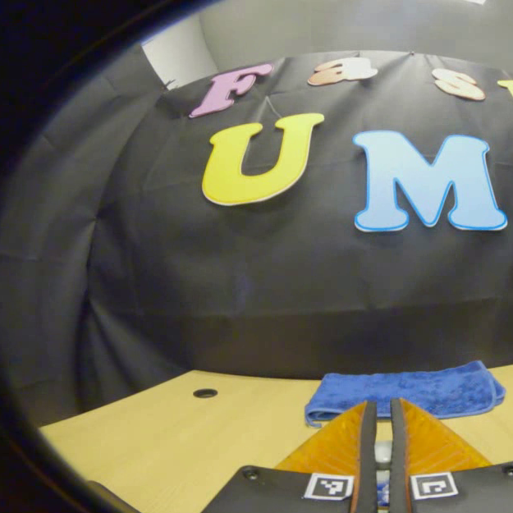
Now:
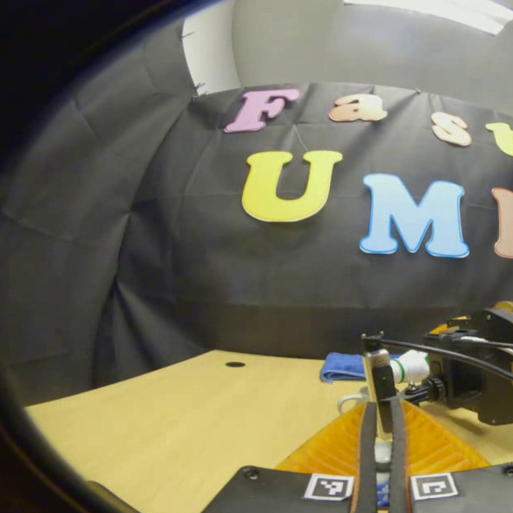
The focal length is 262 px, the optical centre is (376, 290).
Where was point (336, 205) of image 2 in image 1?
[320, 175]
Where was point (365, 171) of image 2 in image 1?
[356, 130]
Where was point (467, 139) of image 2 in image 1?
[479, 94]
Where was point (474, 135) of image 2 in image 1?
[487, 91]
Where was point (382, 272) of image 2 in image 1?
[391, 257]
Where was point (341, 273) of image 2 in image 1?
[334, 263]
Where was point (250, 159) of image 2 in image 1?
[214, 138]
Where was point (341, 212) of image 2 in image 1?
[328, 183]
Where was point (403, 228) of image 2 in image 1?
[414, 195]
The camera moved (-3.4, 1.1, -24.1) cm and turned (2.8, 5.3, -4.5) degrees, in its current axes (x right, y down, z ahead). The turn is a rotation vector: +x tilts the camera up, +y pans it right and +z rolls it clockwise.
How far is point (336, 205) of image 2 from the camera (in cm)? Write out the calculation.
In image 1: (320, 175)
Lens distortion: too large to triangulate
Depth ≈ 83.2 cm
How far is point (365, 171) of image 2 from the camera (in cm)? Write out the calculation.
In image 1: (356, 130)
Lens distortion: too large to triangulate
Depth ≈ 87.1 cm
